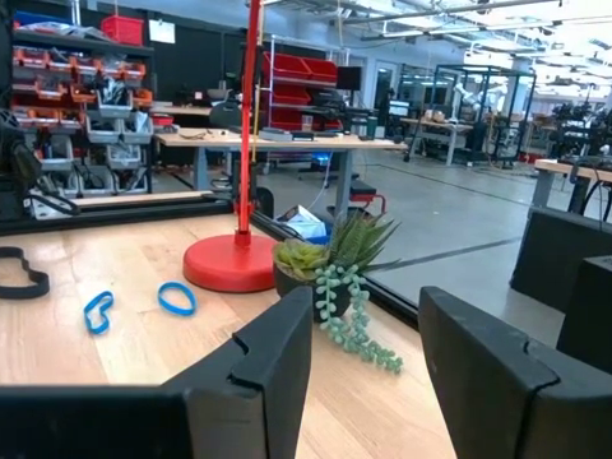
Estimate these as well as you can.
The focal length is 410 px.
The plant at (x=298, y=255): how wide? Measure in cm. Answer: My estimate is 5.8 centimeters.
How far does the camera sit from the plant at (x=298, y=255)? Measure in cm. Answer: About 44.6 centimeters from the camera.
